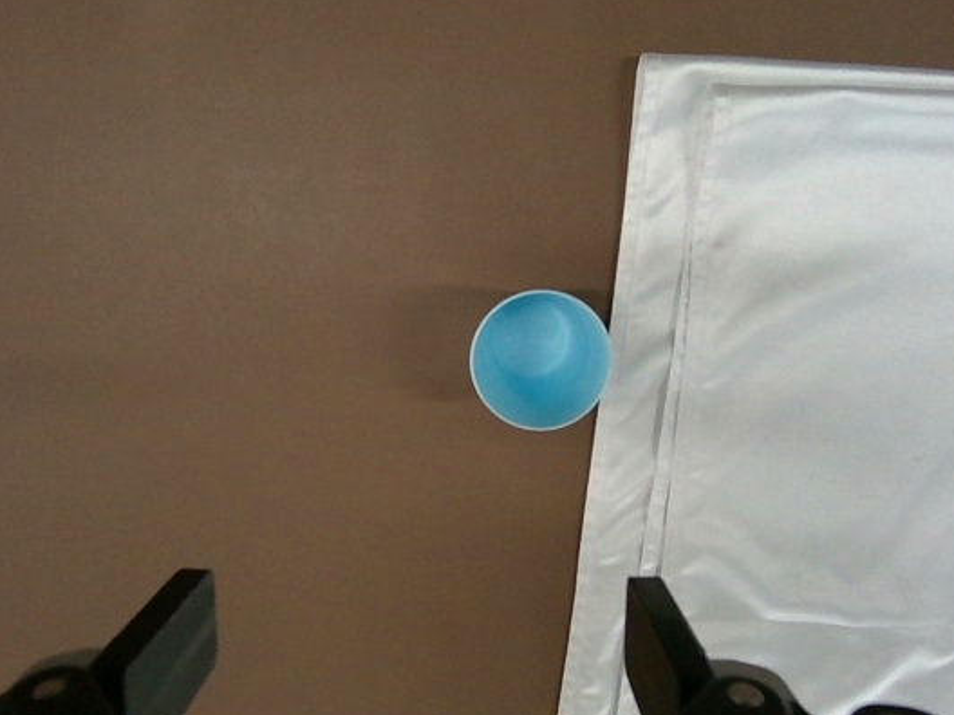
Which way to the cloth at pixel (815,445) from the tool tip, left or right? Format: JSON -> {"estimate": "right"}
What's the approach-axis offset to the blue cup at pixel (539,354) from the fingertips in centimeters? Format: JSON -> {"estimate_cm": 29.8}
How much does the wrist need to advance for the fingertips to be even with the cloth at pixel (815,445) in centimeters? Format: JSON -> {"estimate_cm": 29.7}
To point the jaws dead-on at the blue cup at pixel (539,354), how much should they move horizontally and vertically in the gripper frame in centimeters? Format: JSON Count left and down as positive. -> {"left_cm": -5.7, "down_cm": -2.9}
